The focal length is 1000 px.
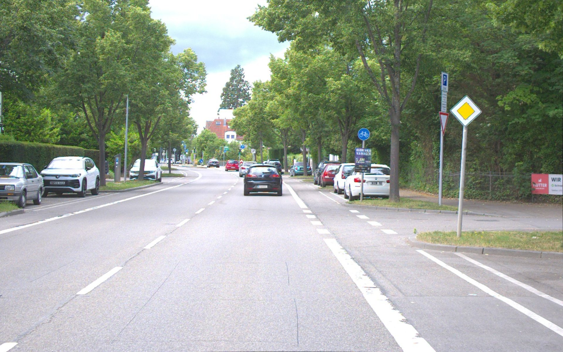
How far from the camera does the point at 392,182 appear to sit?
125 ft

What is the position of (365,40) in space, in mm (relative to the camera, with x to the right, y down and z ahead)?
(2720, -4157, 31891)

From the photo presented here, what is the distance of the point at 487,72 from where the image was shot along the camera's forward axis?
3262cm

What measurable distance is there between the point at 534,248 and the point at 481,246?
0.88 meters

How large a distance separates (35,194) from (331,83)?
2488 cm

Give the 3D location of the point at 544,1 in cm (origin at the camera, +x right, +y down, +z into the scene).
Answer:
(557, -357, 2112)

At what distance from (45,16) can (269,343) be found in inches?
851

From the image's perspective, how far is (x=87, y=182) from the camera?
40547 mm

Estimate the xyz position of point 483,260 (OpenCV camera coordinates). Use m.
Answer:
(3.19, 1.37, 15.68)

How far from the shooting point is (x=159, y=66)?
47.5m

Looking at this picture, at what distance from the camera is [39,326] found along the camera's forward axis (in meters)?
9.29

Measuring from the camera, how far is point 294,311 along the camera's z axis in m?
10.4

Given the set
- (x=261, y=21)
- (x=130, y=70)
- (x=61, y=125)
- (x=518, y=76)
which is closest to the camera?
(x=261, y=21)

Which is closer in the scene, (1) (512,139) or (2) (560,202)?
(2) (560,202)

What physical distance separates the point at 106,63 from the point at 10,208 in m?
24.2

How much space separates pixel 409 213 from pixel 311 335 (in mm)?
21089

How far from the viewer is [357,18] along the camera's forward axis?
3290 centimetres

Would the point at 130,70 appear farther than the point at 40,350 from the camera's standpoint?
Yes

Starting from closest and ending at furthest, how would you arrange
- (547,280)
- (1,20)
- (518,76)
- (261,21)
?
(547,280) → (1,20) → (261,21) → (518,76)

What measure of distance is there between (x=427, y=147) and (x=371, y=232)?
89.4 feet

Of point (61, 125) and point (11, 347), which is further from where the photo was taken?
point (61, 125)

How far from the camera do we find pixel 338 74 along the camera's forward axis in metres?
54.2

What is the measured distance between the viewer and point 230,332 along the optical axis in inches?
352
